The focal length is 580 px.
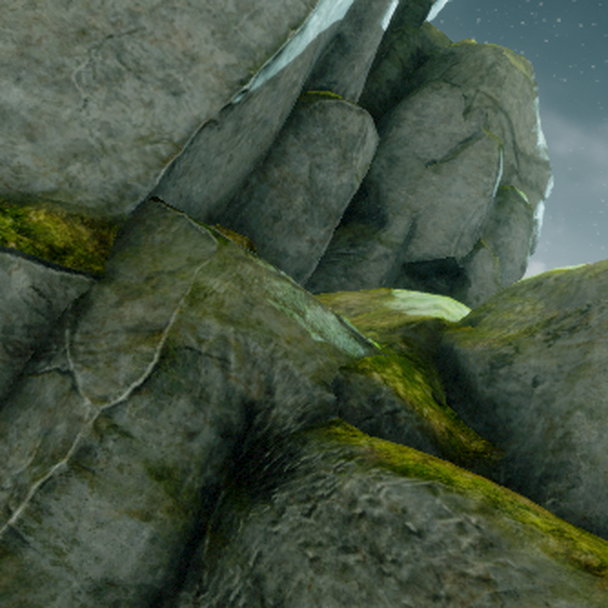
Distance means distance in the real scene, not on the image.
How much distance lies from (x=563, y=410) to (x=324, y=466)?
6.59 ft

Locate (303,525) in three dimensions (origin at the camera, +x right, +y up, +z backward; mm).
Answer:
(-33, -1684, -4442)

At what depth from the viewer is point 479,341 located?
621cm

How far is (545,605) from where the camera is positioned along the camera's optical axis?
3561mm

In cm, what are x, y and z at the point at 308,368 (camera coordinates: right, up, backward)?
(1, -58, -521)

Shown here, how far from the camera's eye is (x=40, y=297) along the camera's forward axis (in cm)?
496

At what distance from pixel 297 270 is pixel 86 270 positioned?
190 inches

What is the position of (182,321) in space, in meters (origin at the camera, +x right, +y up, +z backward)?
(-1.04, -0.15, -4.81)

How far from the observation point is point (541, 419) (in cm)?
517

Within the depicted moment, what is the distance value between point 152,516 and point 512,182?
1137cm

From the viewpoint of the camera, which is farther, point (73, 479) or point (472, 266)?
point (472, 266)

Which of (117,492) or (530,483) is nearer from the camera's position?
(117,492)

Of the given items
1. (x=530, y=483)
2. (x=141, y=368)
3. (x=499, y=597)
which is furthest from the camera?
(x=530, y=483)

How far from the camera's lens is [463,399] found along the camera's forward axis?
592 centimetres

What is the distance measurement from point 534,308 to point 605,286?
0.72m

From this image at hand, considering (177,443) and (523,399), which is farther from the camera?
(523,399)

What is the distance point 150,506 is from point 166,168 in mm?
3795

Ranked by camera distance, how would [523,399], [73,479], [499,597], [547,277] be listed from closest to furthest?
1. [499,597]
2. [73,479]
3. [523,399]
4. [547,277]

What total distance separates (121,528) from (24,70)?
4.84 m

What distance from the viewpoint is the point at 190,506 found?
4.59 m

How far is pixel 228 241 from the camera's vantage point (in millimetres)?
5651

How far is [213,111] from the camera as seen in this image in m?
6.82

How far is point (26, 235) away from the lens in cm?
512
